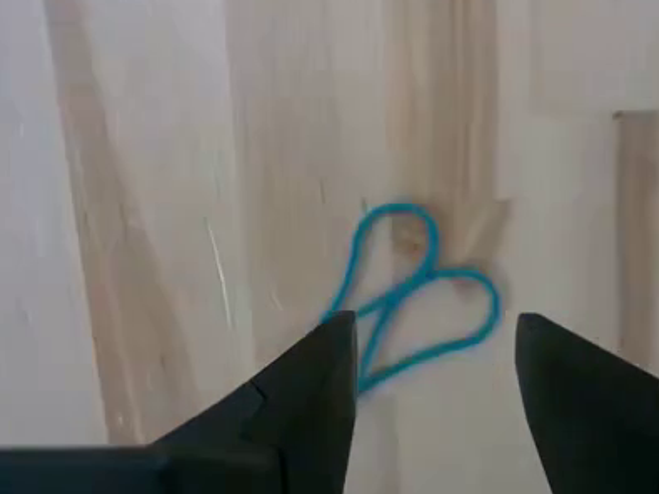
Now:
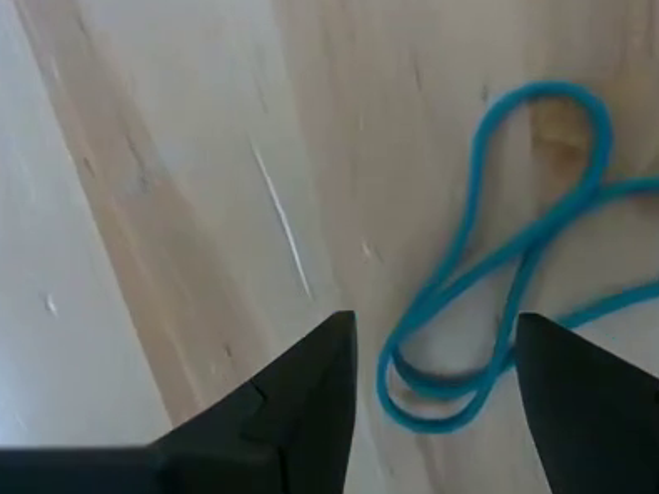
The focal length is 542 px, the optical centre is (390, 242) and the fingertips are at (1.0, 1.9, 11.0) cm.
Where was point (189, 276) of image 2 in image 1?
[145, 309]
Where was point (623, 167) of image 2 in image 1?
[446, 259]
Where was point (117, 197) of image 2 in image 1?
[102, 244]
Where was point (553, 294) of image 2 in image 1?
[399, 341]
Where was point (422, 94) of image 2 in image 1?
[325, 200]
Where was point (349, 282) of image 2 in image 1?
[261, 324]
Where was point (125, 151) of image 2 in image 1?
[116, 211]
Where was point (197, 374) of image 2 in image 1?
[135, 385]
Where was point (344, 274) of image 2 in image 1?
[258, 318]
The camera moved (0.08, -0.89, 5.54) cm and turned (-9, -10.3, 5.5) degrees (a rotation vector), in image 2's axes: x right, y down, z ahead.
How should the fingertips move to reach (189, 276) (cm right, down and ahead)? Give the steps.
Match in image 1: (145, 309)
Lens distortion: small
Without the rotation = (145, 309) rotated by (9, 10.3, -5.5) degrees = (259, 239)
Shift in x = 259 - 189 = 70 px
Pixels from centre = 259 - 390 = -131 px
Depth = (focal length × move right - pixels from centre × move ahead) / shift = (542 × 0.08 - (-131) × 5.54) / 70 = (43.36 - (-725.74)) / 70 = 769.1 / 70 = 11.0 cm
Right of the camera = (x - centre x) × depth / focal length = (189 - 390) × 11.0 / 542 = -4.1 cm
Down from the camera = (y - centre y) × depth / focal length = (276 - 242) × 11.0 / 542 = 0.7 cm
From the fingertips = (right, down, depth) - fingertips = (-4.1, 0.7, 11.0) - (1.0, 1.9, 11.0) = (-5.1, -1.2, 0.0) cm
Between the fingers? no
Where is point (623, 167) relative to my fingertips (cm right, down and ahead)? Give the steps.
Match in image 1: (446, 259)
Lens distortion: small
Without the rotation = (446, 259) rotated by (9, 10.3, -5.5) degrees = (546, 162)
Shift in x = 546 - 623 = -77 px
Pixels from centre = 546 - 390 = 156 px
Depth = (focal length × move right - pixels from centre × move ahead) / shift = (542 × 0.08 - 156 × 5.54) / (-77) = (43.36 - 864.24) / (-77) = -820.88 / (-77) = 10.7 cm
Right of the camera = (x - centre x) × depth / focal length = (623 - 390) × 10.7 / 542 = 4.6 cm
Down from the camera = (y - centre y) × depth / focal length = (167 - 242) × 10.7 / 542 = -1.5 cm
From the fingertips = (right, down, depth) - fingertips = (4.6, -1.5, 10.7) - (1.0, 1.9, 11.0) = (3.6, -3.4, -0.3) cm
Between the fingers? no
